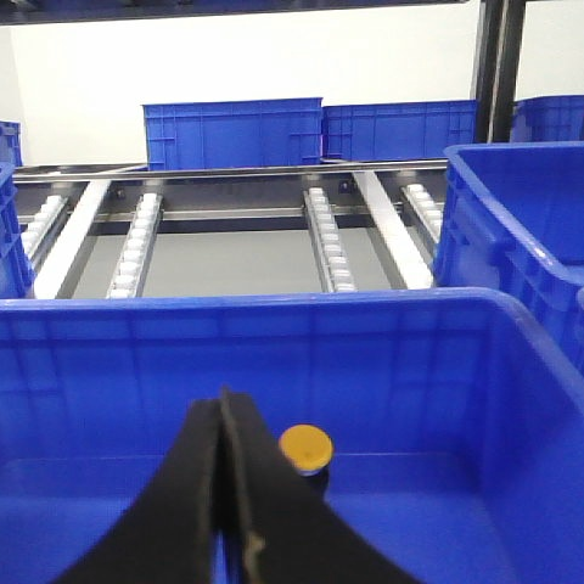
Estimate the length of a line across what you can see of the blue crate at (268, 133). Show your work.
True size: about 42.1 cm
Edges: (147, 137), (320, 130)
Size in the image = sqrt((320 - 147)^2 + (137 - 130)^2) = 173 px
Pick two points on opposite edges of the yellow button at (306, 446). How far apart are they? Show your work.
True size: about 3.8 cm
Edges: (288, 428), (325, 465)
Size in the image = sqrt((325 - 288)^2 + (465 - 428)^2) = 52 px
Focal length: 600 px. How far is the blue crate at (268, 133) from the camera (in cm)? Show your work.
Depth = focal length * true size / size in the image = 600 * 42.1 / 173 = 146.0 cm
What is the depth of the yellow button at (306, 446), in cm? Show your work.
Depth = focal length * true size / size in the image = 600 * 3.8 / 52 = 43.8 cm
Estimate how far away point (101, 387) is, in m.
0.492
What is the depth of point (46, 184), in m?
1.120
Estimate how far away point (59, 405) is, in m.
0.503
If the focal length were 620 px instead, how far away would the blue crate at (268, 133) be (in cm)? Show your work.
Depth = focal length * true size / size in the image = 620 * 42.1 / 173 = 150.9 cm
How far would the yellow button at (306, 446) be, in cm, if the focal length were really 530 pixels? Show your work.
Depth = focal length * true size / size in the image = 530 * 3.8 / 52 = 38.7 cm
